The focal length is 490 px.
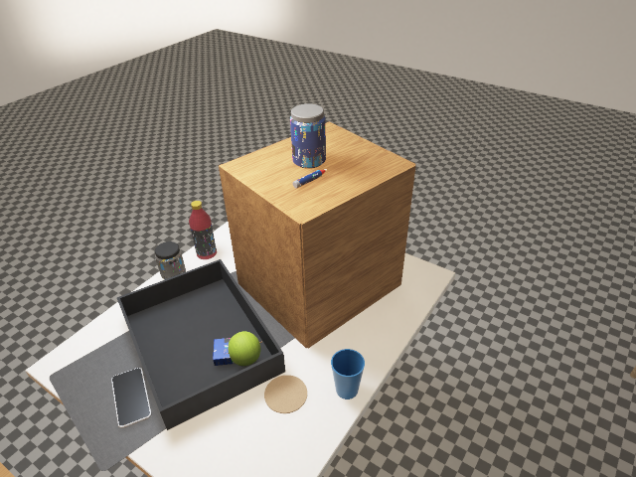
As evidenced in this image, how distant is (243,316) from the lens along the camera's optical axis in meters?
1.35

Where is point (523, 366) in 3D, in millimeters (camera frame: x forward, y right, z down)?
(2317, 975, 607)

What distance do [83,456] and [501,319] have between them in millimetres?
2051

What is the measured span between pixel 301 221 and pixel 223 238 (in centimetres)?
67.6

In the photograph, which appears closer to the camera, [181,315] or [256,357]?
[256,357]

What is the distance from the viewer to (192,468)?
3.368 ft

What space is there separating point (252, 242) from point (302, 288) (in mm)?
201

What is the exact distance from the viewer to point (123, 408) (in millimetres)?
1129

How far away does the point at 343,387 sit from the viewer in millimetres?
1109

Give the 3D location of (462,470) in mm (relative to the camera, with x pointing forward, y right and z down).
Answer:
(1938, 574, 921)

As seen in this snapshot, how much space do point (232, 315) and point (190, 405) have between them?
314 millimetres

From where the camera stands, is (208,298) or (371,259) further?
(208,298)

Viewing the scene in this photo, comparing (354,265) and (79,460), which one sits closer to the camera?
(354,265)

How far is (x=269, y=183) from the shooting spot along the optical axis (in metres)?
1.14

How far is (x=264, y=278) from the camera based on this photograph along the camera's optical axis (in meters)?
1.28

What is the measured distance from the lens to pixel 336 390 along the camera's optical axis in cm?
114.8

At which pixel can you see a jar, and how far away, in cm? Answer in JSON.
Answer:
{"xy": [308, 135], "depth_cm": 112.5}

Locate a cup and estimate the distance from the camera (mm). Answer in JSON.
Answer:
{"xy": [347, 367], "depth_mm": 1161}

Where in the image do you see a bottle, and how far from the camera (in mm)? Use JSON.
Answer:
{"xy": [202, 232], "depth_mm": 1479}

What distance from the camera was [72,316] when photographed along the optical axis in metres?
2.62
